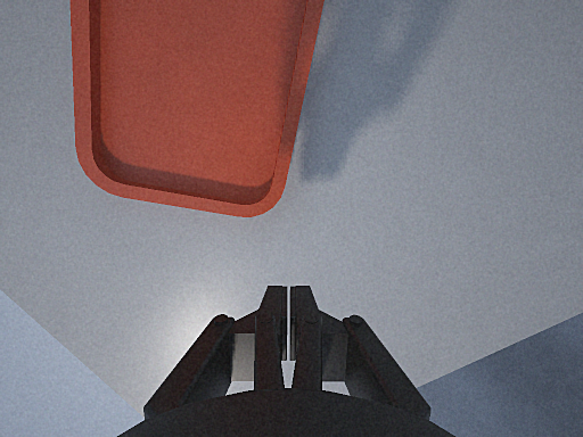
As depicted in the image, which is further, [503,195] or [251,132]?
[503,195]

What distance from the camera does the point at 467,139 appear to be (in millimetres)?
155

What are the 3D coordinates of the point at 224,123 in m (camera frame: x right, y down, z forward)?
(-0.034, -0.049, 0.136)

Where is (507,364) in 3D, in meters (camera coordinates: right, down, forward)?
(0.329, 0.223, 0.401)

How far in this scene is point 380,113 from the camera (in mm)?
145

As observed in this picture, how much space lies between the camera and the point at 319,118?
0.468 ft

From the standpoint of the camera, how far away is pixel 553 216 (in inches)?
7.06

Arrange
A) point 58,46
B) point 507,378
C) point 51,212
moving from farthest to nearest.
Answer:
point 507,378, point 51,212, point 58,46

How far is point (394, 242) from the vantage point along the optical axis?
0.173 metres

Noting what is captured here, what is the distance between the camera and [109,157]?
0.135 metres

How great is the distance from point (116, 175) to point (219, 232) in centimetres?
6.1

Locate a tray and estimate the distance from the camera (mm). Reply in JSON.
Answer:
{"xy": [191, 98], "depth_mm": 130}

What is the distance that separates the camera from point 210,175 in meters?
0.144

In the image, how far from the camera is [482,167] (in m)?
0.162

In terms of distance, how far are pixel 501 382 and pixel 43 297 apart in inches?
21.51

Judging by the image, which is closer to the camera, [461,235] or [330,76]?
[330,76]

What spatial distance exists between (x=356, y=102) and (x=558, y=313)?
236 millimetres

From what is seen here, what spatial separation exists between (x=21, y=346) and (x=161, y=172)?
121.2cm
